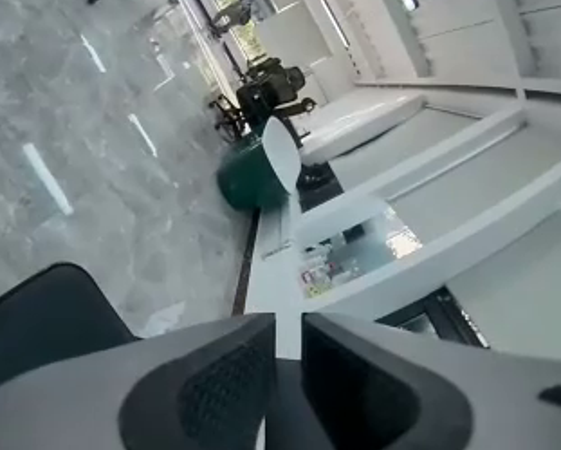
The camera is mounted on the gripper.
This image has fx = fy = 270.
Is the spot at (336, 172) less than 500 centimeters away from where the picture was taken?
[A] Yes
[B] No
A
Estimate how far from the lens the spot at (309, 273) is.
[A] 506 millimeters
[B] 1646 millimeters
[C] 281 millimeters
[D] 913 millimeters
B
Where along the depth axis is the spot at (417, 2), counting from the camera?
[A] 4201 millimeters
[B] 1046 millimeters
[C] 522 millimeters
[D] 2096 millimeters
D
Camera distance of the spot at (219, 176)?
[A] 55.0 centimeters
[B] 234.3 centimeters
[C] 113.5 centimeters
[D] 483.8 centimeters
B
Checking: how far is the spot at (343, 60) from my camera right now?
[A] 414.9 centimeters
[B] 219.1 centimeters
A
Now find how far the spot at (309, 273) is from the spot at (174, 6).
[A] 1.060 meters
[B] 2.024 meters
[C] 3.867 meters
C
